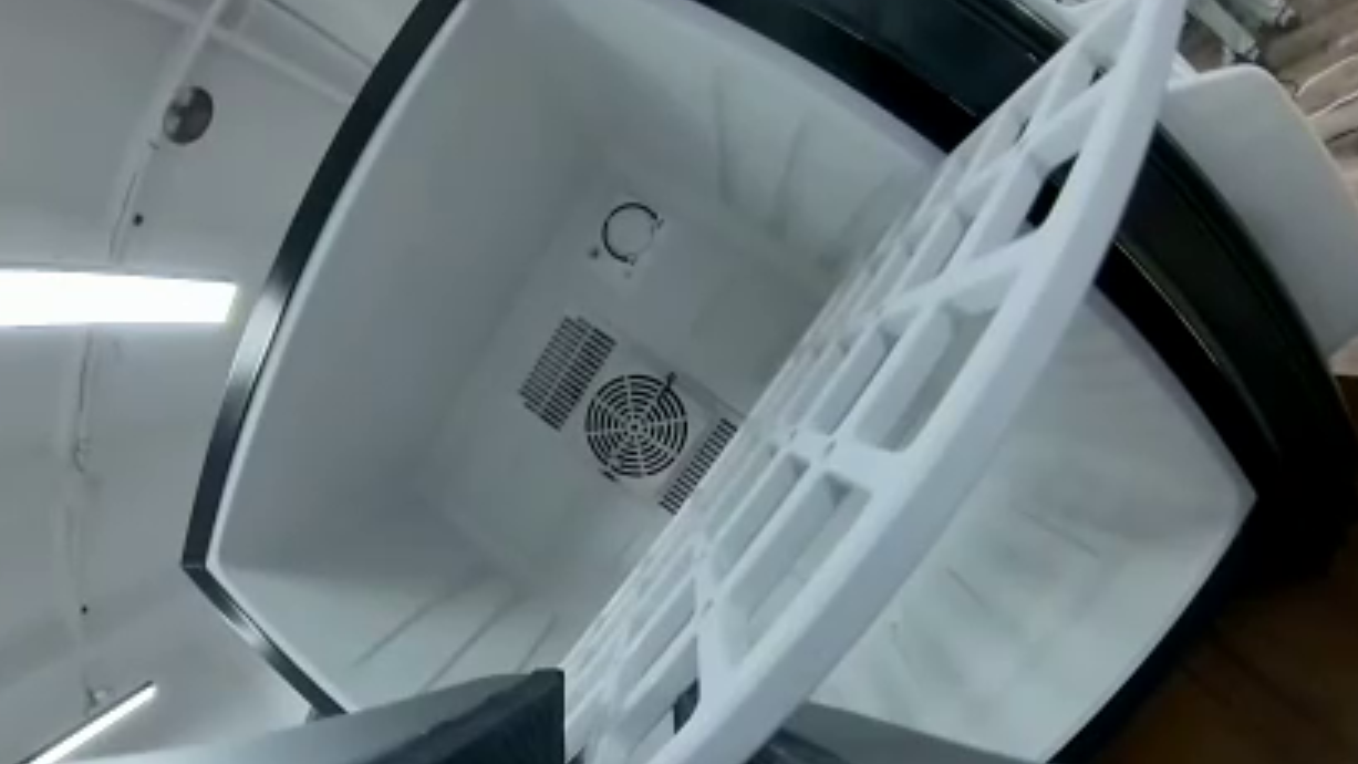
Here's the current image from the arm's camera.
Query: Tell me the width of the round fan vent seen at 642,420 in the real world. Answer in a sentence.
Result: To fit around the round fan vent seen at 642,420, the fingers should spread 8.1 centimetres.
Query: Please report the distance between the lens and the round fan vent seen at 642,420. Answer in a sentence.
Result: The round fan vent seen at 642,420 is at a depth of 38.5 centimetres.
